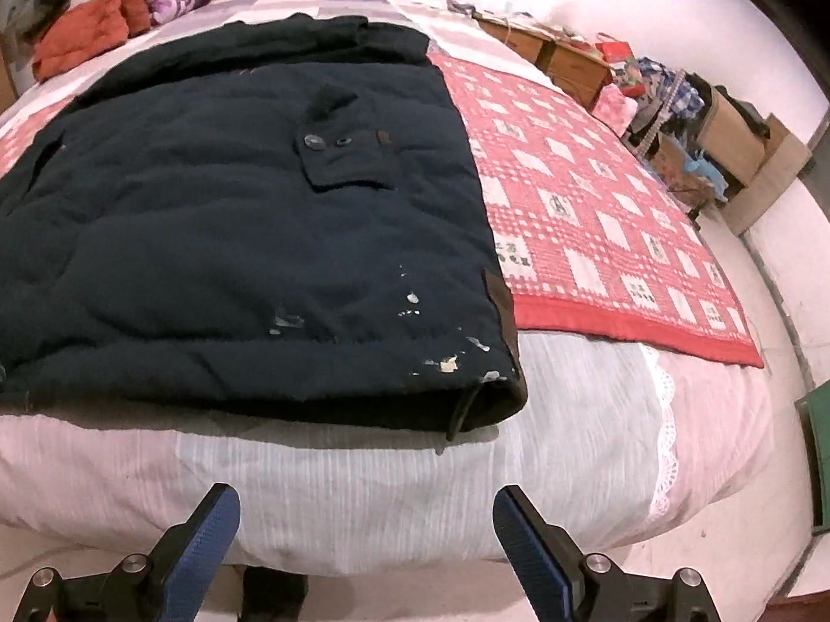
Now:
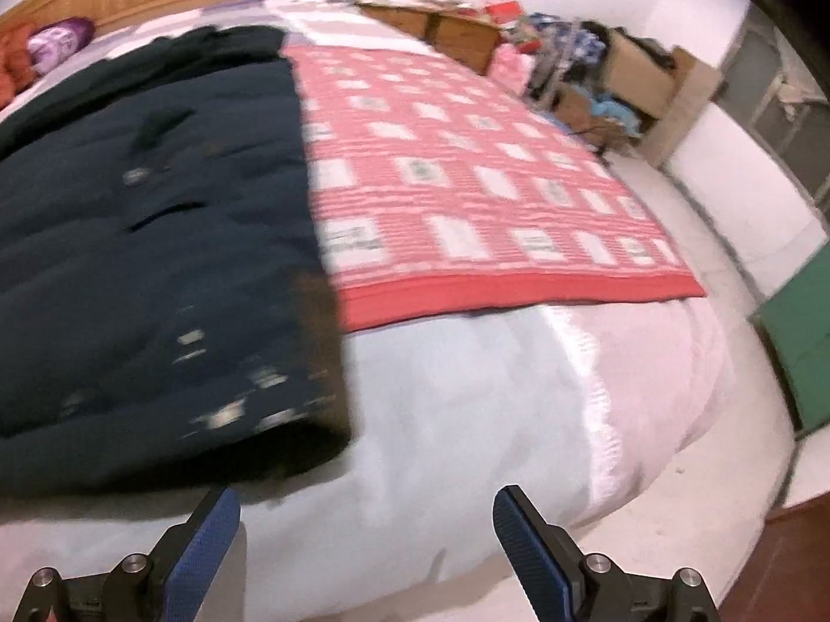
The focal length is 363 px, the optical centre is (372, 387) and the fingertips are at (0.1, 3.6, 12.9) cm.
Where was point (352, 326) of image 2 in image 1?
[516, 325]
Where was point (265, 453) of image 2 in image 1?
[453, 406]
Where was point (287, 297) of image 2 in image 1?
[484, 288]
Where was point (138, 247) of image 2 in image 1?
[324, 207]
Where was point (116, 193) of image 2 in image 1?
[294, 152]
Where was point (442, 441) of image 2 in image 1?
[563, 431]
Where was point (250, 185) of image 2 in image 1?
[429, 182]
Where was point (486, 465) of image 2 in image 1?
[589, 459]
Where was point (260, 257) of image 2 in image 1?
[455, 249]
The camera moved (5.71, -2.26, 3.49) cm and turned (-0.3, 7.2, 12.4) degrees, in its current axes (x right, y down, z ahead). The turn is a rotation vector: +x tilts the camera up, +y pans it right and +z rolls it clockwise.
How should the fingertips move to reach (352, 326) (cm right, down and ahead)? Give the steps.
Match in image 1: (516, 325)
Lens distortion: too large to triangulate
Depth by eye ≈ 18.2 cm
Right of the camera = (x - centre x) × depth / focal length = (352 - 372) × 18.2 / 363 = -1.0 cm
Down from the camera = (y - centre y) × depth / focal length = (326 - 387) × 18.2 / 363 = -3.1 cm
Offset = (right, down, depth) - fingertips = (-1.0, -3.1, 18.2) - (0.1, 3.6, 12.9) = (-1.1, -6.7, 5.3) cm
Between the fingers? no
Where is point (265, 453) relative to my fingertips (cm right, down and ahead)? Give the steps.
Match in image 1: (453, 406)
Lens distortion: small
Without the rotation = (453, 406) rotated by (0.3, -7.2, -12.4) degrees = (408, 391)
Disparity in x = 408 - 265 = 143 px
Pixels from centre = 408 - 372 = 36 px
Depth = (focal length × move right - pixels from centre × move ahead) / disparity = (363 × 5.71 - 36 × 3.49) / 143 = (2072.73 - 125.64) / 143 = 1947.09 / 143 = 13.6 cm
Right of the camera ≈ -4.2 cm
Down from the camera ≈ 2.6 cm
Offset = (right, down, depth) - fingertips = (-4.2, 2.6, 13.6) - (0.1, 3.6, 12.9) = (-4.3, -1.0, 0.7) cm
Between the fingers? maybe
